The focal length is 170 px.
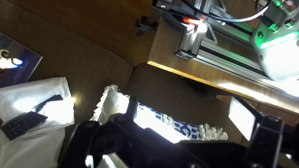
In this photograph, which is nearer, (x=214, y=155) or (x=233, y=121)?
(x=214, y=155)

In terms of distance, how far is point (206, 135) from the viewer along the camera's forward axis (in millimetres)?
567

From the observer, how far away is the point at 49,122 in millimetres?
509

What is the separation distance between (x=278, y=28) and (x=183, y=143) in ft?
1.216

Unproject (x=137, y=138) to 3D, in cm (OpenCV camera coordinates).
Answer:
(-0.7, 2.8, 9.0)

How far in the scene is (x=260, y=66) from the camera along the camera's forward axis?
39.9 cm

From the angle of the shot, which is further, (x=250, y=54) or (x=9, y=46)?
(x=9, y=46)

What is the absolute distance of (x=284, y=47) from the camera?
35.1 centimetres

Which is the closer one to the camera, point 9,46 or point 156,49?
point 156,49

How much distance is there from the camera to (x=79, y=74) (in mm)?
557

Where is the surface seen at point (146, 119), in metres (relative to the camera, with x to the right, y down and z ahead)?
(-0.010, 0.076, 0.375)

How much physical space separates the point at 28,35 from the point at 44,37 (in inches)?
1.68

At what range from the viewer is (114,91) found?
34.3 centimetres

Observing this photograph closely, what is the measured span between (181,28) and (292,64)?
0.815ft

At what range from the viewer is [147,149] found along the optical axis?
8.3cm

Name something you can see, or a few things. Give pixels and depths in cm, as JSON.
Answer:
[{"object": "blue booklet", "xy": [18, 63], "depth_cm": 50.9}]

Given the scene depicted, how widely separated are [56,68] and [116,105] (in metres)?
0.318

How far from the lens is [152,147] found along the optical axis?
0.272ft
